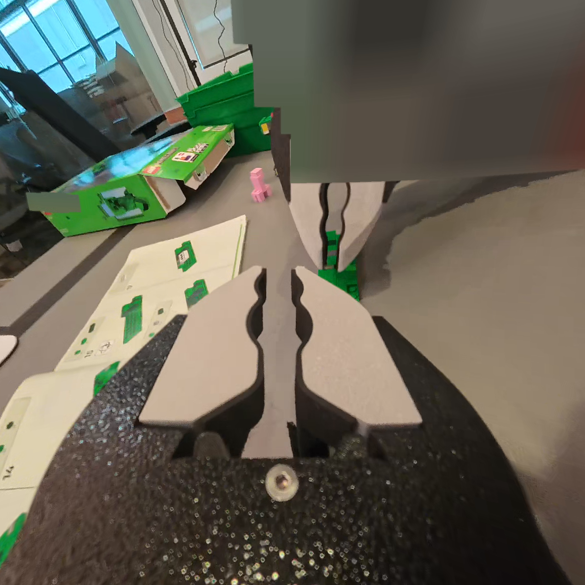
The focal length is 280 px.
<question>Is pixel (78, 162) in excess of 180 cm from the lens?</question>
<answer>Yes</answer>
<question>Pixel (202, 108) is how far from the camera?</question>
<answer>52.4 cm</answer>
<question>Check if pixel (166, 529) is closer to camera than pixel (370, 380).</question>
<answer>Yes</answer>
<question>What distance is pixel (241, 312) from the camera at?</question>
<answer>9.6 cm</answer>
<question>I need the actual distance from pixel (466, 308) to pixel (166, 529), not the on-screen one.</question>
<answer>20.0 cm</answer>
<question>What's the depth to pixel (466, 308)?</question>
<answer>18.9 cm</answer>
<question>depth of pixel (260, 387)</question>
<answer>7.3 cm</answer>
